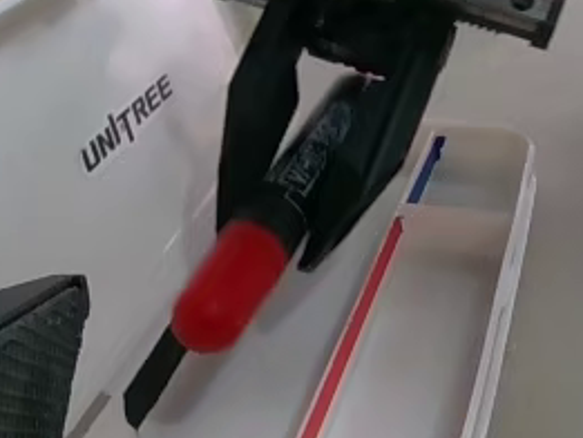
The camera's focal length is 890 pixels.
Q: Of the point at x=447, y=155 and the point at x=226, y=340, is the latter farther from the camera? Return a boolean.
A: false
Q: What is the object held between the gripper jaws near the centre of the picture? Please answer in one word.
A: Marker
Q: Give the depth of the red marker located at x=240, y=280 relative to the camera. (Unit: cm) Digits only.
A: 20.3
Q: Estimate the real-world distance between the point at x=289, y=86 and the red marker located at x=240, y=280. (Unit: cm) Digits only.
A: 6.0
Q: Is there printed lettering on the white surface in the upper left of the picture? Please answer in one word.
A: Yes
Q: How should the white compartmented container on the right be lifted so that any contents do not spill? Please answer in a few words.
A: By its rim, kept level
Q: Estimate the camera's range to the point at x=304, y=260. (Unit: cm) Digits only.
A: 22.1
